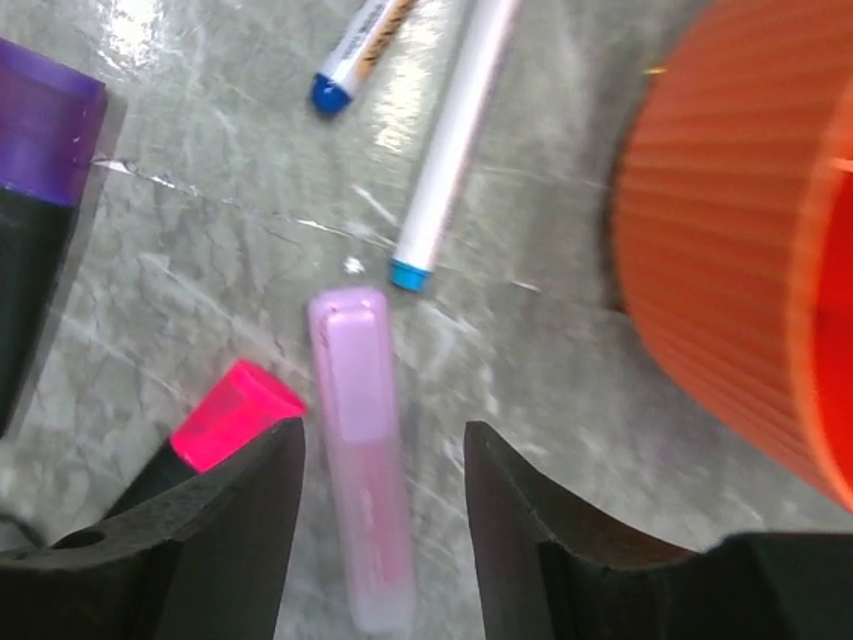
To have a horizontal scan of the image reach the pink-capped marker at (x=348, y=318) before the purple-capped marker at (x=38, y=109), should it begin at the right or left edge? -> right
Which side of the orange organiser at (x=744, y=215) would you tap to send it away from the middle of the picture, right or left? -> left
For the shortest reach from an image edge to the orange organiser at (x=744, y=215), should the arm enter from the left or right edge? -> right
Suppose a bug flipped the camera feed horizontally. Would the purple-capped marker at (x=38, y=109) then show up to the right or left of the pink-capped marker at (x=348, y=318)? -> right
